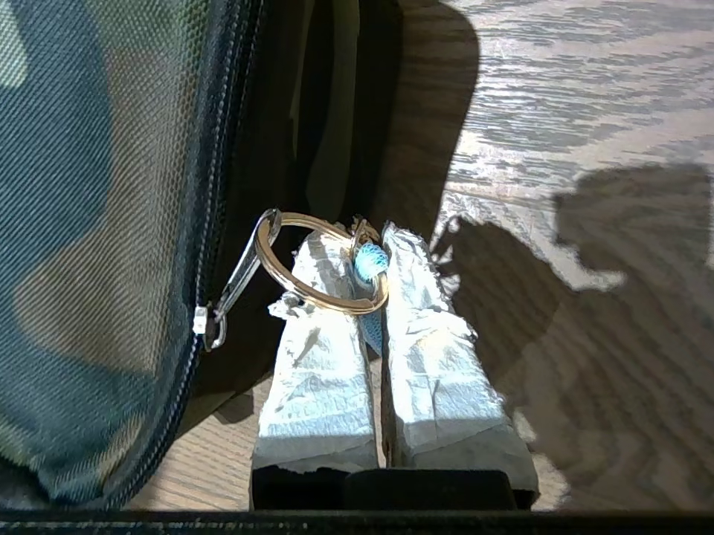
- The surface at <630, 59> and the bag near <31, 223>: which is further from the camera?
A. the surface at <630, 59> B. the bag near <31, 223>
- A
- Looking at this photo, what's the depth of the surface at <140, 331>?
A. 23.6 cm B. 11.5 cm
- B
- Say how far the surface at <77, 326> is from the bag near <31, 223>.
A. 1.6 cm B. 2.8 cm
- B
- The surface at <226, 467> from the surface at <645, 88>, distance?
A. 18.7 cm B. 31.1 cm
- B
